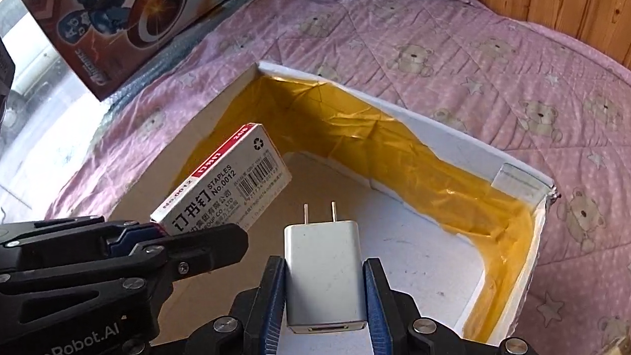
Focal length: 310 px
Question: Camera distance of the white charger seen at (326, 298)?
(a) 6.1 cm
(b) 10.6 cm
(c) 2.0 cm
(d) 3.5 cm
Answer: b

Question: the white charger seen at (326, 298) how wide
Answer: 2.8 cm

